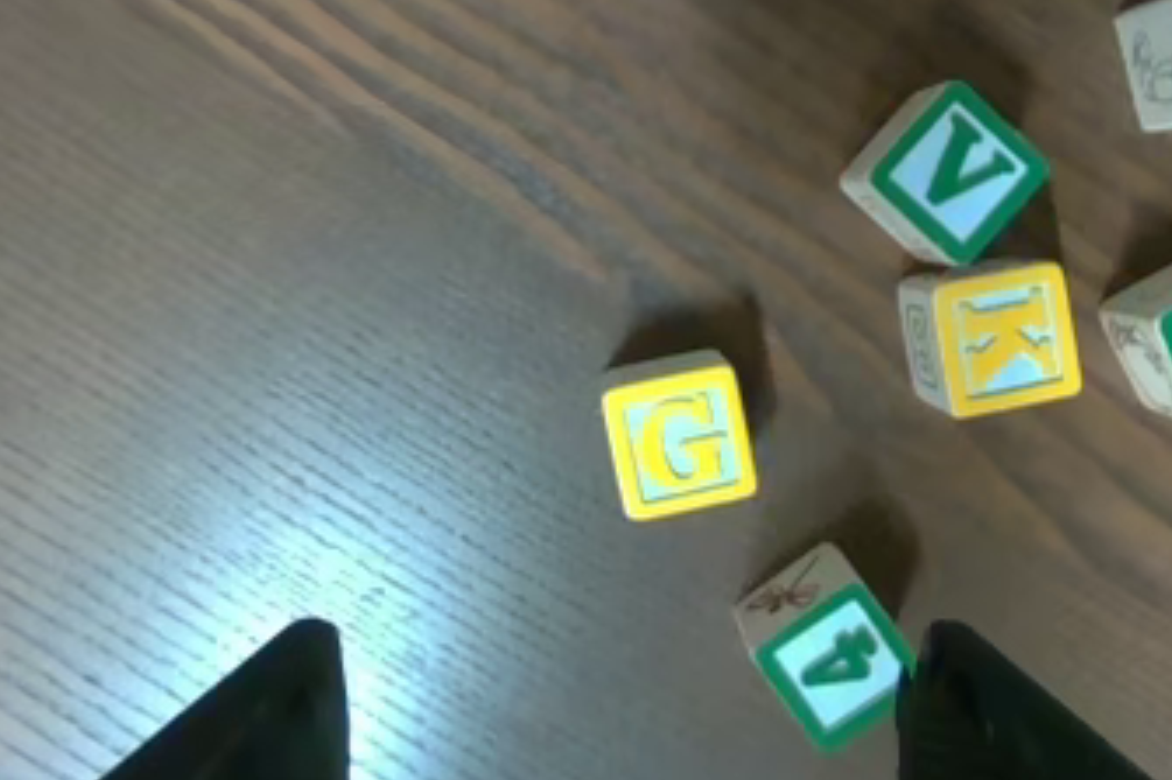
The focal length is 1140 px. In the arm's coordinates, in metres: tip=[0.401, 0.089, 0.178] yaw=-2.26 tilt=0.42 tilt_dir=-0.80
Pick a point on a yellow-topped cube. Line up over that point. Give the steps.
Yellow-topped cube: pixel (673, 417)
Spot straight below the gripper: (574, 396)
Gap right in the picture ≈ 0.021 m
Gap up in the picture ≈ -0.001 m
Picture right, in the arm's axes = (cos(yaw), sin(yaw)) = (cos(-2.26), sin(-2.26)) = (-0.636, -0.772)
Picture up, in the arm's axes = (-sin(yaw), cos(yaw)) = (0.772, -0.636)
Move = gap right * picture right + gap up * picture up = 0.021 * (-0.636, -0.772) + (-0.001) * (0.772, -0.636) = (-0.014, -0.016) m
Goal = tip + move = (0.401, 0.089) + (-0.014, -0.016) = (0.387, 0.073) m
Distance to move = sqrt((-0.014)^2 + (-0.016)^2) = 0.021 m
Lined up before the move (within 0.02 m)? 0.021 >= 0.02, so no
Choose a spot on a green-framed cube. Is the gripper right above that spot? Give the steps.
Green-framed cube: pixel (946, 173)
Spot straight below the gripper: (574, 396)
Gap right in the picture ≈ 0.080 m
Gap up in the picture ≈ 0.053 m
Picture right, in the arm's axes = (cos(yaw), sin(yaw)) = (cos(-2.26), sin(-2.26)) = (-0.636, -0.772)
Picture up, in the arm's axes = (-sin(yaw), cos(yaw)) = (0.772, -0.636)
Move = gap right * picture right + gap up * picture up = 0.080 * (-0.636, -0.772) + 0.053 * (0.772, -0.636) = (-0.010, -0.095) m
Goal = tip + move = (0.401, 0.089) + (-0.010, -0.095) = (0.391, -0.006) m
Distance to move = sqrt((-0.010)^2 + (-0.095)^2) = 0.096 m
Lined up (within 0.02 m)? 0.096 >= 0.02, so no
